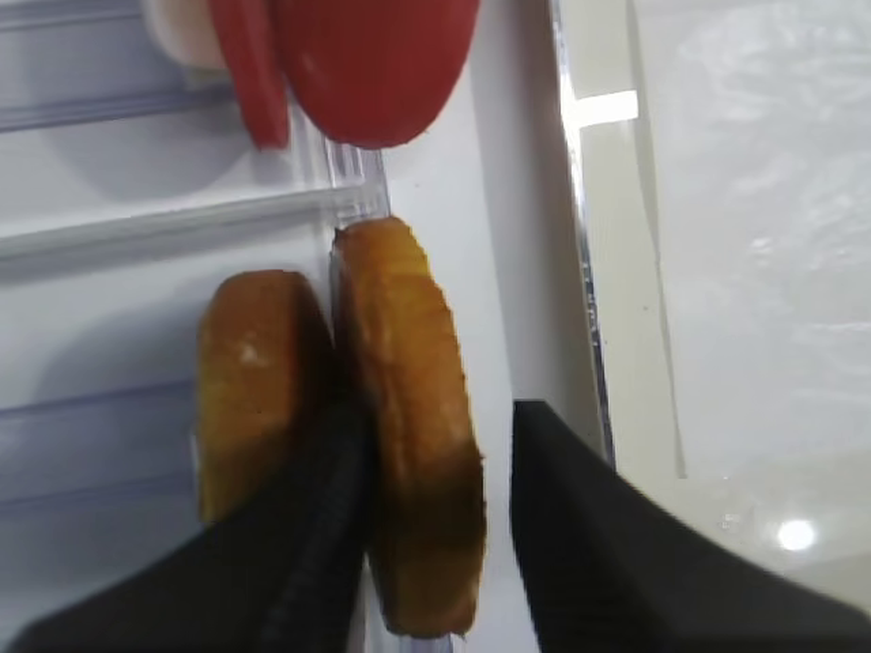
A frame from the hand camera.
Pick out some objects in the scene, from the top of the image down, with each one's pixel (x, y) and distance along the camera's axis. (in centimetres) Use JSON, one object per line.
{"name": "red plastic object", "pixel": [248, 44], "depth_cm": 13.8}
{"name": "clear plastic tray", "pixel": [66, 61], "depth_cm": 19.8}
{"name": "red plastic object", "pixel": [369, 74], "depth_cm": 16.4}
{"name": "white paper sheet", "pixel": [760, 110], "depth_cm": 22.0}
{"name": "brown bread roll", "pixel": [395, 327], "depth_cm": 11.4}
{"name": "brown bread roll", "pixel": [267, 362], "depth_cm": 12.1}
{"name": "clear plastic tray", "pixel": [97, 416], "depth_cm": 20.7}

